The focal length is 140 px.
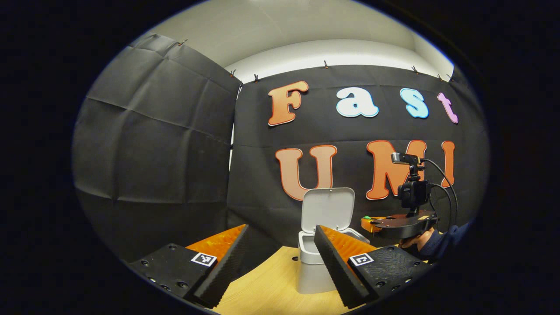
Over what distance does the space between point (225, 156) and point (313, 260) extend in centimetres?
81.1

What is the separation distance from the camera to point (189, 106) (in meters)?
0.60

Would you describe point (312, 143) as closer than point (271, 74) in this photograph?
Yes

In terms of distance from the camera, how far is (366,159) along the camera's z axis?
61.5cm

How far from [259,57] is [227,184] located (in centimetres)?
228.3

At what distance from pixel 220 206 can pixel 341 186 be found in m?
0.72

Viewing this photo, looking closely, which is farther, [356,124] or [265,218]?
[265,218]

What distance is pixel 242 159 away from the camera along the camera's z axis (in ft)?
2.91

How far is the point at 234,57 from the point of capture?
1.97m

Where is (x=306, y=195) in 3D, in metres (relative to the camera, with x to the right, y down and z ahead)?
(0.102, 0.154, 0.508)

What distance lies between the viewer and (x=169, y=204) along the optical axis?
0.48 meters

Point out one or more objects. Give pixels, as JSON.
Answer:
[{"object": "bin", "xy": [311, 271]}]

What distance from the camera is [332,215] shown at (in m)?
0.51

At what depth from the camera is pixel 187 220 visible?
1.787 feet

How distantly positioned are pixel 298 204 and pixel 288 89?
0.90 meters

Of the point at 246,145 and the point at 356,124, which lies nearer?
the point at 356,124

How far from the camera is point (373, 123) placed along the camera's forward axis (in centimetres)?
62.7

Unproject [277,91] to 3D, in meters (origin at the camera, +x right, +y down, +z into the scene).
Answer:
(-0.015, -0.588, 0.944)
